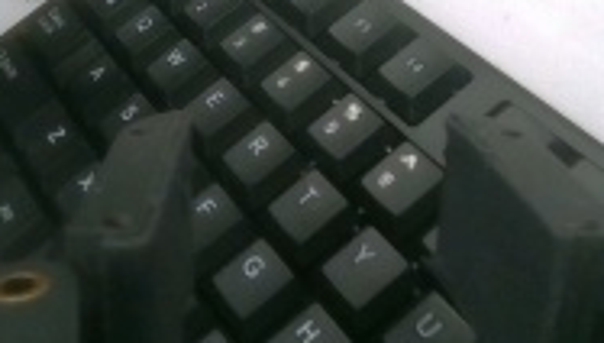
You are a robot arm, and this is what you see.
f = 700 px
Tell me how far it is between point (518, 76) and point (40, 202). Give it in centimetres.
12.8 cm or so.
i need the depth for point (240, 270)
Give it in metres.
That's 0.151 m.
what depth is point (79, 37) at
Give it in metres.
Around 0.198 m.
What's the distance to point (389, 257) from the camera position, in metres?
Looks like 0.146 m.
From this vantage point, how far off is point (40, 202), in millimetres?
It's 177 mm away.
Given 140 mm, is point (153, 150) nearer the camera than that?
Yes.
